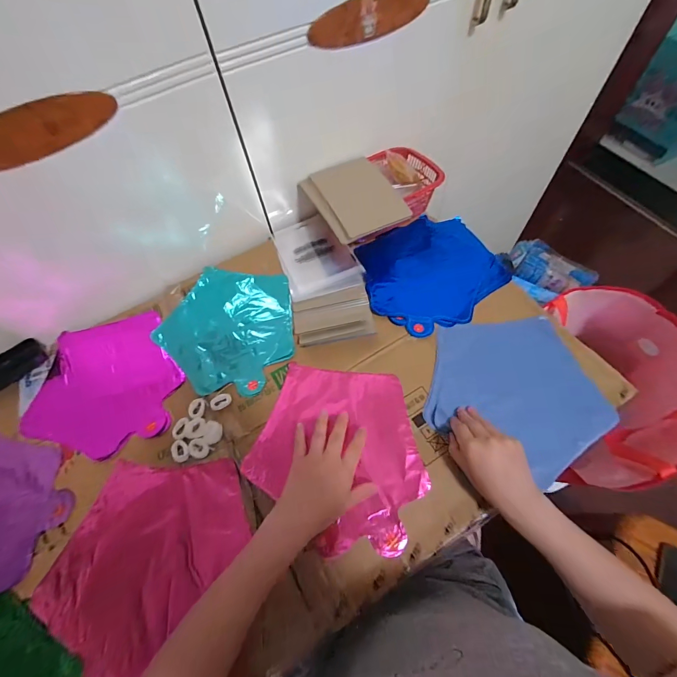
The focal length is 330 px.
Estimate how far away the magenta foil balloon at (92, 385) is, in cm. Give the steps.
Edge pixels: (20, 420), (170, 420)
Actual size ≈ 23.8 cm
Size in pixels = 170 - 20 = 150 px
Depth = focal length × actual size / size in pixels = 330 × 23.8 / 150 = 52.4 cm
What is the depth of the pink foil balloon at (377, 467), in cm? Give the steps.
Edge pixels: (330, 370), (330, 557)
Actual size ≈ 25.2 cm
Size in pixels = 557 - 370 = 187 px
Depth = focal length × actual size / size in pixels = 330 × 25.2 / 187 = 44.5 cm
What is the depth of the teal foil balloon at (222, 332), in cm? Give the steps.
Edge pixels: (150, 334), (293, 334)
Actual size ≈ 23.7 cm
Size in pixels = 293 - 150 = 143 px
Depth = focal length × actual size / size in pixels = 330 × 23.7 / 143 = 54.7 cm
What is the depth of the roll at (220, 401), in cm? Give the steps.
Edge pixels: (210, 408), (230, 395)
Actual size ≈ 3.5 cm
Size in pixels = √((230 - 210)² + (408 - 395)²) = 24 px
Depth = focal length × actual size / size in pixels = 330 × 3.5 / 24 = 48.1 cm
